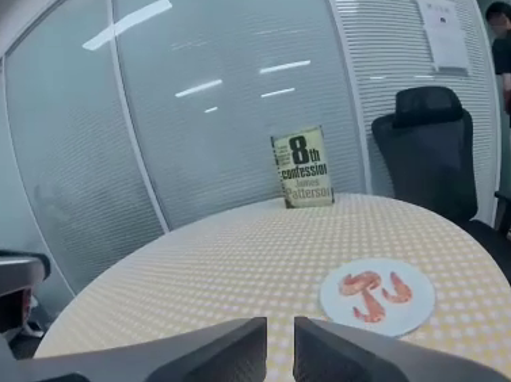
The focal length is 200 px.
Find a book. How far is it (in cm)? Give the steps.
Pixel: (302, 168)
Edge pixels: (279, 174), (327, 165)
Size in the image = √((327 − 279)² + (174 − 165)²) = 49 px
True size ≈ 16.2 cm
Distance = focal length × true size / size in the image = 200 × 16.2 / 49 = 66.1 cm
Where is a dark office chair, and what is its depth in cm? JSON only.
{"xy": [438, 160], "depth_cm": 80.2}
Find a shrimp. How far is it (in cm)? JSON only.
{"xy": [372, 314], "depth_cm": 22.9}
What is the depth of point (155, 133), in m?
0.866
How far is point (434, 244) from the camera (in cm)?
32.3
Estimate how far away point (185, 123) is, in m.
0.866
